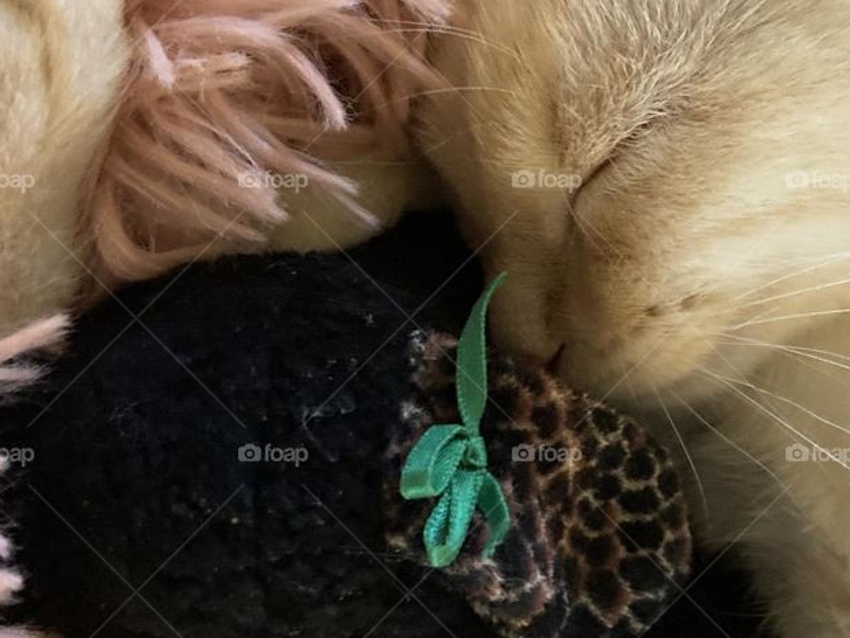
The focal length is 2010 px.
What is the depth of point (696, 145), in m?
0.284
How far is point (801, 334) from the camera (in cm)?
31.3
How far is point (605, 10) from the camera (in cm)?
28.9
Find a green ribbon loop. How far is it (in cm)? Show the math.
Position in the image: (461, 455)
Opposite edges: (444, 567), (496, 275)
Size in the image = sqrt((496 - 444)^2 + (567 - 275)^2) = 297 px
Physical size: about 3.7 cm
Depth = focal length * physical size / size in the image = 2010 * 3.7 / 297 = 25.0 cm
